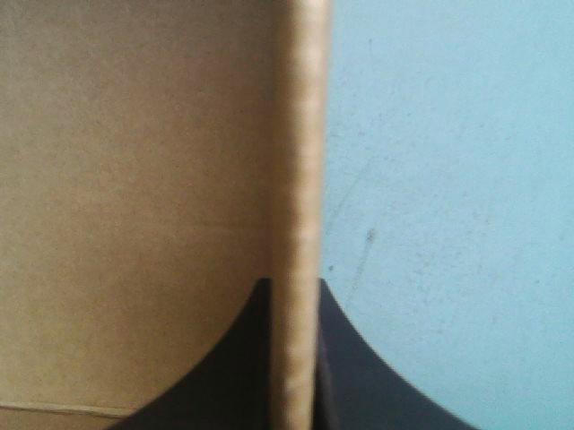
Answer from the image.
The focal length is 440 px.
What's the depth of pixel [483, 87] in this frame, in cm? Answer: 34 centimeters
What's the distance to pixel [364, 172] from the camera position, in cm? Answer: 33 centimeters
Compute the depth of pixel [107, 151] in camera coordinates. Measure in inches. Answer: 6 inches
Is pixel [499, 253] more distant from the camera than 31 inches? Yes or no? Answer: no
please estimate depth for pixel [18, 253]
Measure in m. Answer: 0.16 meters
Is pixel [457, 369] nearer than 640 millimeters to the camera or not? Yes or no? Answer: yes
